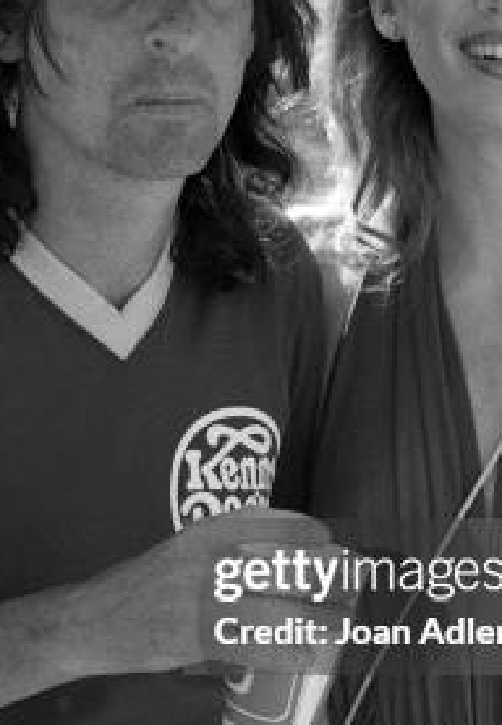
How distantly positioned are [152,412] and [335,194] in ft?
2.10

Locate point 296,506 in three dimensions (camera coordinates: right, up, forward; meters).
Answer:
(0.05, -0.14, 2.44)

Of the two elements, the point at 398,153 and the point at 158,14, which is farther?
the point at 398,153

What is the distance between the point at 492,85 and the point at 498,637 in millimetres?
555

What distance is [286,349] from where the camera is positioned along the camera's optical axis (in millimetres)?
2326

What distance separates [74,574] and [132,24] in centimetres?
49

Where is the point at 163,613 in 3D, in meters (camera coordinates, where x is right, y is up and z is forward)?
(-0.07, -0.20, 1.95)

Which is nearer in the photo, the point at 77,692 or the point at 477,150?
the point at 77,692

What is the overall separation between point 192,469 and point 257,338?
173 millimetres

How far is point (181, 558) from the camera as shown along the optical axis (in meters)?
1.95

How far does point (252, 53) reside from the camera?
237 cm

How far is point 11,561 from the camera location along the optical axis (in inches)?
82.0

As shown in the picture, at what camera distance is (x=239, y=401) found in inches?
86.8

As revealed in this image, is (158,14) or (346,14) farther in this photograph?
(346,14)

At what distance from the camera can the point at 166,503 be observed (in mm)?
2134

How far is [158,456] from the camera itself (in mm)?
2133

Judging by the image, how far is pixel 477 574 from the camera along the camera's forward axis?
7.77ft

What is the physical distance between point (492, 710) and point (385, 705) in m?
0.11

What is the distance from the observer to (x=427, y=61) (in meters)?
2.54

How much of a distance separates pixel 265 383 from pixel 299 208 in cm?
48

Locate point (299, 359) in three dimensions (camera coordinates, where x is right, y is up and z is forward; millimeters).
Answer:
(47, 3, 2369)
